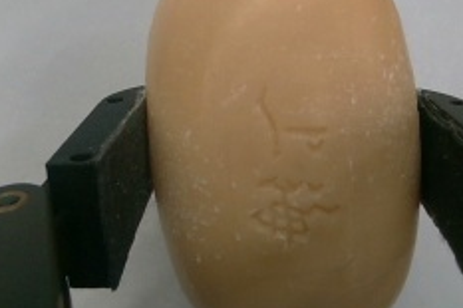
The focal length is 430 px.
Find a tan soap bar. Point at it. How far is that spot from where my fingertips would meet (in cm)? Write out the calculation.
Where the fingertips would meet: pixel (273, 110), depth: about 10.8 cm
Tan soap bar: pixel (281, 86), depth: about 8.1 cm
Ahead = object depth - fingertip depth = 8.1 - 10.8 = -2.7 cm
Right of the fingertips: about 0.0 cm
Down from the fingertips: about -0.3 cm
Total distance = sqrt(ahead^2 + right^2 + down^2) = sqrt((-2.7)^2 + 0.0^2 + (-0.3)^2) = 2.7 cm
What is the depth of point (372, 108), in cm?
8.4
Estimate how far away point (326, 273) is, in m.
0.086
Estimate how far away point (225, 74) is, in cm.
8.2
